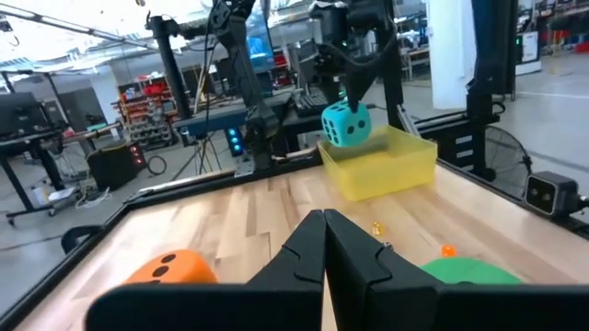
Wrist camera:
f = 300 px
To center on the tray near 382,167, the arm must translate right.
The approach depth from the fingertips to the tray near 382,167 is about 405 mm.
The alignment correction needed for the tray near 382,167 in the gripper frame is 141 mm right and 125 mm down.
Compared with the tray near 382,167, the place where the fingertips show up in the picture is lower.
